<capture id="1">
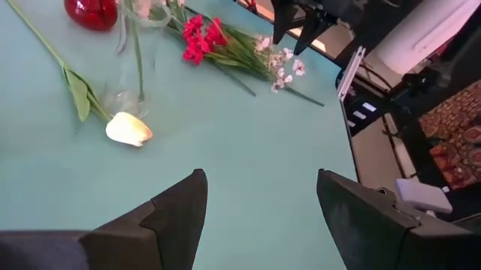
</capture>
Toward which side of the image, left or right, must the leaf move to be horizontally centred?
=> Right.
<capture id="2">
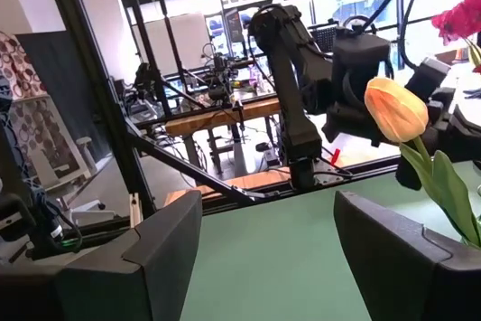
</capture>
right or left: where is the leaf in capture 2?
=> Right.
